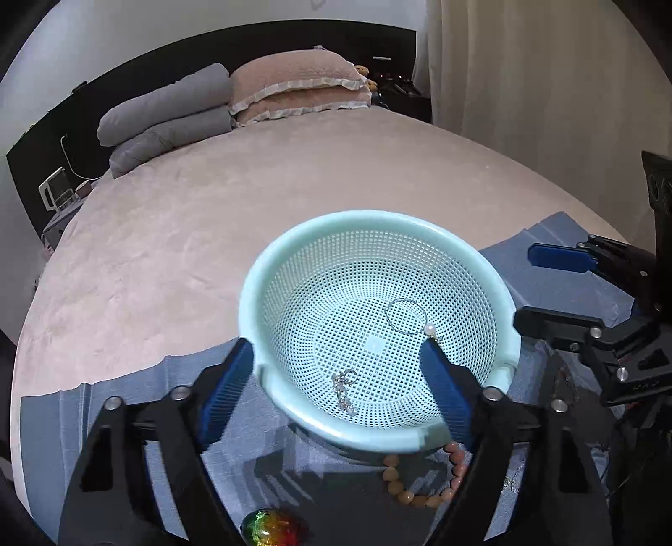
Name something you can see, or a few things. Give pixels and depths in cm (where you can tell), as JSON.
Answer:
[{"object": "pearl", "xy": [430, 329], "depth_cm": 23.3}, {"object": "pale green mesh basket", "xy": [269, 294]}, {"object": "beige bed", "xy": [210, 219], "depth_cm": 39.2}, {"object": "orange bead bracelet", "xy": [420, 483]}, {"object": "blue cloth", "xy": [139, 395], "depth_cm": 18.2}, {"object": "shiny multicoloured ornament", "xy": [273, 527]}]

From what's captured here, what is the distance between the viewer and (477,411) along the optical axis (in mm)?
65

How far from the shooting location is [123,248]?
1.196 ft

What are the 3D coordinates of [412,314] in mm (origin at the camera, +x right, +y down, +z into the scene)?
(77, 41, 248)

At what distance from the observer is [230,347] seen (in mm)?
224

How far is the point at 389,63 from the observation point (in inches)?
50.05

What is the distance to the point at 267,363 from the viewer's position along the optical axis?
0.134 meters

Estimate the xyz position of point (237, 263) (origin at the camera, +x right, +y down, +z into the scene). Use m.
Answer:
(-0.123, -0.012, 0.310)

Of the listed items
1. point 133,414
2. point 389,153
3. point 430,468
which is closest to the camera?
point 133,414

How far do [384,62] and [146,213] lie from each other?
167.4cm

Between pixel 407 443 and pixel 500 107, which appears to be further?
pixel 500 107

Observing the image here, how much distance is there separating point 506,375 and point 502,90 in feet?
4.535

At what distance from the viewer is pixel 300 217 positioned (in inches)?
14.84

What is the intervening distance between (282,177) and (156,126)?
78.6 centimetres

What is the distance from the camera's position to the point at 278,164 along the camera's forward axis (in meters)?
0.546

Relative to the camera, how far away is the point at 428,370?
0.342ft

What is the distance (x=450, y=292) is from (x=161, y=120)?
1.154 m

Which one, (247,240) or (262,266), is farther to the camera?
(247,240)
